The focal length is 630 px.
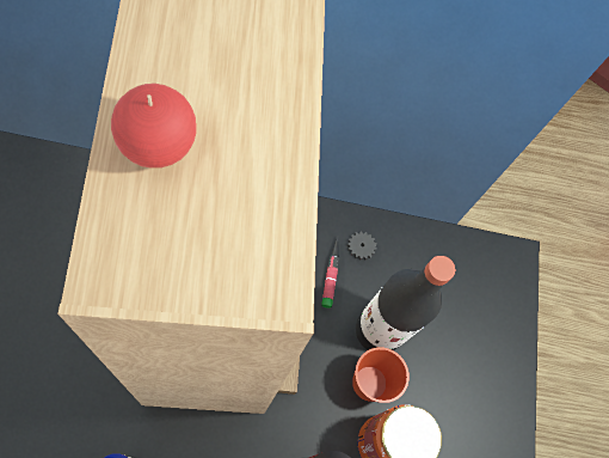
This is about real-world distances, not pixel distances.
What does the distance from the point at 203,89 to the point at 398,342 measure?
523 millimetres

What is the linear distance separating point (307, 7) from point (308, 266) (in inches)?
9.40

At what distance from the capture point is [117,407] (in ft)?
2.958

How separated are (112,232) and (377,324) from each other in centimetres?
49.8

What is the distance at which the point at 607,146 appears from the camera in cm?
232.5

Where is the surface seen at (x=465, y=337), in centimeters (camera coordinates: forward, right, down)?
(100.7, 25.2, 17.1)

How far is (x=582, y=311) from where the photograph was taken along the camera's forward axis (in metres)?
2.068

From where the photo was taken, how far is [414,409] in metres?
0.813

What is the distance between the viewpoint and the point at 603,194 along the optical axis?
2.246 metres

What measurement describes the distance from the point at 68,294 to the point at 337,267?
61.4 centimetres

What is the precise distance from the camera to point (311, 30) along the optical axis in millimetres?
547

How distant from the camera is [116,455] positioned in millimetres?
782

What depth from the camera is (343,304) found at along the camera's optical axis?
100.2cm

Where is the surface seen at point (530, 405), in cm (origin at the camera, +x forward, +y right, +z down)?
(97.9, 34.4, 26.9)

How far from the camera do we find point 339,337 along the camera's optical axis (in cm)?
98.1

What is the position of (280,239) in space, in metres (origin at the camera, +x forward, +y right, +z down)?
(0.470, -0.018, 0.008)
